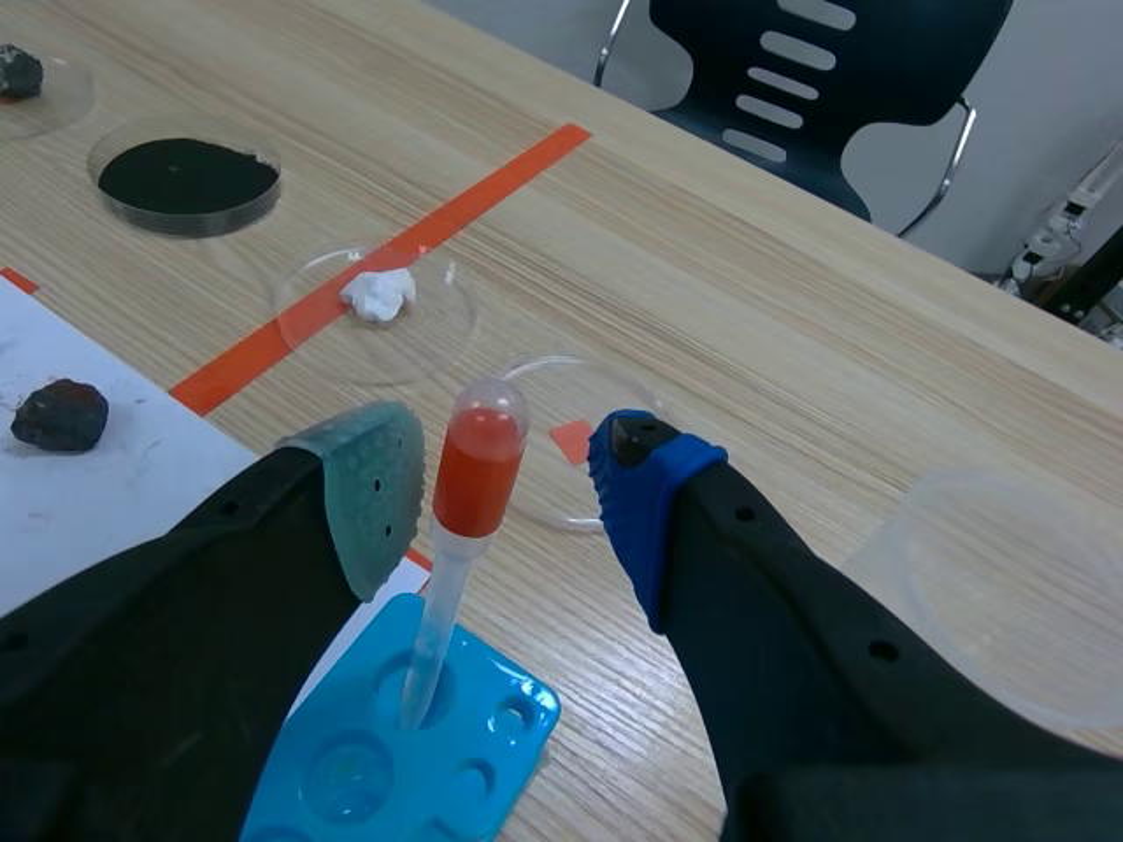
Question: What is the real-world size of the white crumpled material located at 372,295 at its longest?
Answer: 3.3 cm

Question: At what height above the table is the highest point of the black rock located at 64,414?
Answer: 1.9 cm

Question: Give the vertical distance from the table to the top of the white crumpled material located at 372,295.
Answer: 1.6 cm

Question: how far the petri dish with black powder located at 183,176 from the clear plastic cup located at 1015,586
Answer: 45.2 cm

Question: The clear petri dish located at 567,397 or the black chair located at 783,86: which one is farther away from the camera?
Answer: the black chair

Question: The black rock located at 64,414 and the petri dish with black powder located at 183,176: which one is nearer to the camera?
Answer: the black rock

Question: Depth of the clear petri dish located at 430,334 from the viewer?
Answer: 32.6 cm

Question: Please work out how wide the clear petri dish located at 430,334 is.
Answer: 9.2 cm

